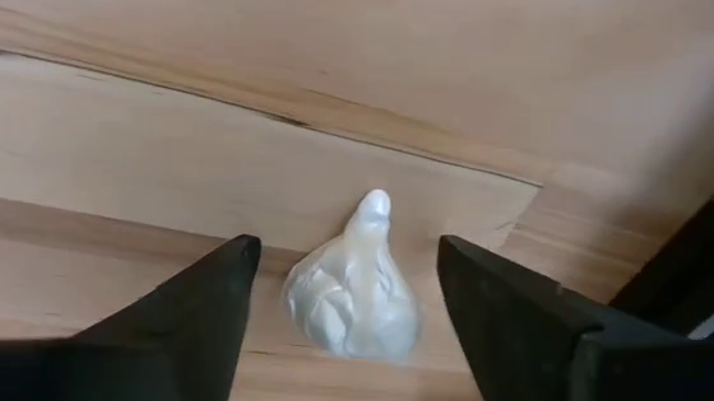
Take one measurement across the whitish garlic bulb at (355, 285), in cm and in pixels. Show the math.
Real size ≈ 2.7 cm
Edges: (285, 304), (401, 273)
Size in the image = √((401 - 285)² + (304 - 273)²) = 120 px
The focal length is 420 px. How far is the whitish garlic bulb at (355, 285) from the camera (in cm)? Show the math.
Distance from the camera = focal length · real size / size in the image = 420 · 2.7 / 120 = 9.4 cm
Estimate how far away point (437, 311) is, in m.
0.126
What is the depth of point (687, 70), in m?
0.087
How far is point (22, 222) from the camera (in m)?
0.095
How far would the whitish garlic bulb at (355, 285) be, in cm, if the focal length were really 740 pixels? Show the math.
Distance from the camera = focal length · real size / size in the image = 740 · 2.7 / 120 = 16.7 cm
